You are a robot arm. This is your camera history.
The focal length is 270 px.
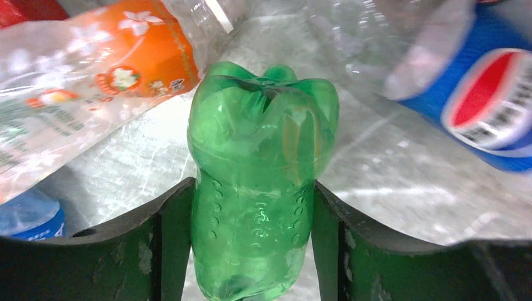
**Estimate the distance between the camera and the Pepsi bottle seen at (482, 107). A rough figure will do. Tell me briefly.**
0.12 m or so.

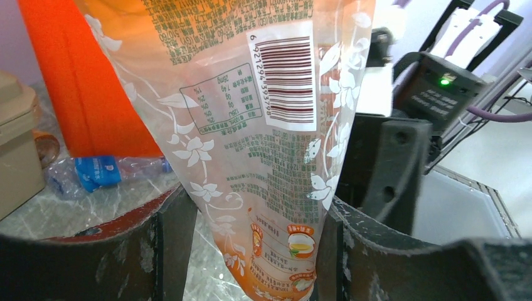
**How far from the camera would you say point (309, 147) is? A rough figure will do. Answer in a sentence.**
Its depth is about 0.09 m.

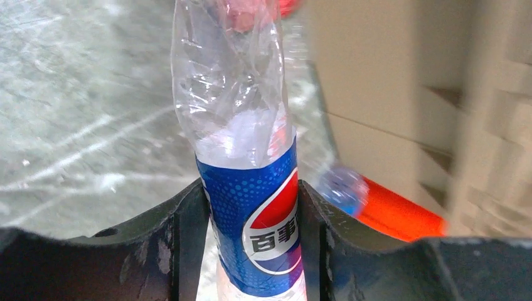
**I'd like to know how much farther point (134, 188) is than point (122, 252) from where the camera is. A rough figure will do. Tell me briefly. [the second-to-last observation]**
Approximately 0.43 m.

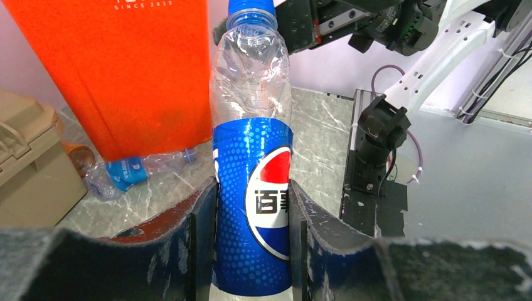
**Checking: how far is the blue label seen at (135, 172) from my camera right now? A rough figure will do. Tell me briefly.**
Depth: 0.49 m.

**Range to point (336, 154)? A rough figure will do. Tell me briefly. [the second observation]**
Looks like 0.09 m.

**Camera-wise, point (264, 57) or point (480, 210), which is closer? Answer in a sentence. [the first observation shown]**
Point (264, 57) is closer.

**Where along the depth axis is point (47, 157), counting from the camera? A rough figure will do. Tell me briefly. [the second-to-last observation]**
Roughly 0.16 m.

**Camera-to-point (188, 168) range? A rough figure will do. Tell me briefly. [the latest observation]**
Approximately 0.56 m.

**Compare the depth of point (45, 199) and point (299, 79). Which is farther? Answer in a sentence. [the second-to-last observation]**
Point (299, 79) sits farther back.

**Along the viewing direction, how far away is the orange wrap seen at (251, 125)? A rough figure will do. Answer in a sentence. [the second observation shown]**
It's roughly 0.09 m from the lens.

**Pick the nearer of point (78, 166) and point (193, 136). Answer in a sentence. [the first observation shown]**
Point (193, 136) is closer to the camera.

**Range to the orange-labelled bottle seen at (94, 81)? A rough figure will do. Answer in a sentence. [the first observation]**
Its depth is about 0.10 m.

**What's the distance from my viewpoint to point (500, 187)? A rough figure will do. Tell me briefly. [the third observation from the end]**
Roughly 0.89 m from the viewpoint.

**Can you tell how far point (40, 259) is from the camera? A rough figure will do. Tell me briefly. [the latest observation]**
Depth: 0.03 m.

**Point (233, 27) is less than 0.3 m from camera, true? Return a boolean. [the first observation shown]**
True

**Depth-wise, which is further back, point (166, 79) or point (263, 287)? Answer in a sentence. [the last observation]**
Point (166, 79) sits farther back.

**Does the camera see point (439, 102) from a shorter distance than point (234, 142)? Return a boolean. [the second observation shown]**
False

